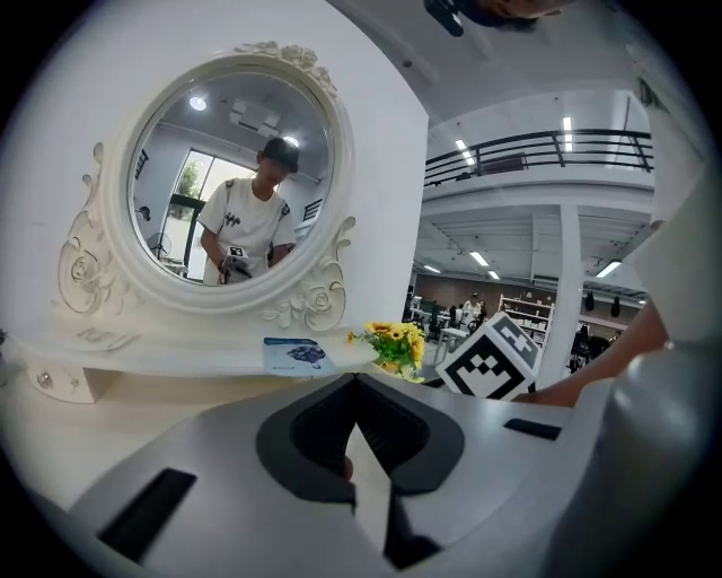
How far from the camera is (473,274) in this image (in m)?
4.95

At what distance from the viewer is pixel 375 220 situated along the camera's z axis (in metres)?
0.52

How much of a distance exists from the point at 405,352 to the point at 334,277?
0.25m

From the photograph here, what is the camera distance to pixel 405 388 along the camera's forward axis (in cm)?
8.1

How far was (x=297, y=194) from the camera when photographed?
0.35 meters

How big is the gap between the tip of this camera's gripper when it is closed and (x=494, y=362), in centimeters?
10.4

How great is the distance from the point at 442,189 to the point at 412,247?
2.52m

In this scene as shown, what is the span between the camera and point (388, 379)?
0.09 m

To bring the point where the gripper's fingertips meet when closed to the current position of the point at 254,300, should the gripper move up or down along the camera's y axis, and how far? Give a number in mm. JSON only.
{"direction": "up", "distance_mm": 30}

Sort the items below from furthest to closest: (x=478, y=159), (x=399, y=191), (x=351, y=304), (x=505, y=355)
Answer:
1. (x=478, y=159)
2. (x=399, y=191)
3. (x=351, y=304)
4. (x=505, y=355)

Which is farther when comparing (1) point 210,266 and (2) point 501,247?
(2) point 501,247

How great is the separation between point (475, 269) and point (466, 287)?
68.9 cm

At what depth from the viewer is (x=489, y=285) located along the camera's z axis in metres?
4.78

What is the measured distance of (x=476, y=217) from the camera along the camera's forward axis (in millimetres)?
2292

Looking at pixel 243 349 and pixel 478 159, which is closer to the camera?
pixel 243 349

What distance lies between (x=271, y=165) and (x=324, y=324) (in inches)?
15.69

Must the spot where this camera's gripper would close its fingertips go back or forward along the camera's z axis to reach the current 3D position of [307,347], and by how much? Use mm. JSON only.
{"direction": "forward", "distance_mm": 221}

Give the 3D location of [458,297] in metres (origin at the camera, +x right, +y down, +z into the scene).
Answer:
(3.303, 0.288, 5.128)

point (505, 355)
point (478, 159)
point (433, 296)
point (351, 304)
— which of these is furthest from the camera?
point (433, 296)

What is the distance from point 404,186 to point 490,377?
688 mm

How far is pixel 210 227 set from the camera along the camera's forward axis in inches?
10.11

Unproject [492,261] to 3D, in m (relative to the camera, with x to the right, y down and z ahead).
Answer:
(3.899, -0.799, 4.169)

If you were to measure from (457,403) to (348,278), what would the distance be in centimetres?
42.2

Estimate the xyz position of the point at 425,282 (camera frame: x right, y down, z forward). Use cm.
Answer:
(224.8, -19.9, 543.1)

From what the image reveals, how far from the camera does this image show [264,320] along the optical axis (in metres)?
0.33

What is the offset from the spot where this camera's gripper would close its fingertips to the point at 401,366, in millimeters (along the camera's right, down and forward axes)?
(92, 128, 260)

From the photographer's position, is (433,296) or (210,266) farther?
(433,296)
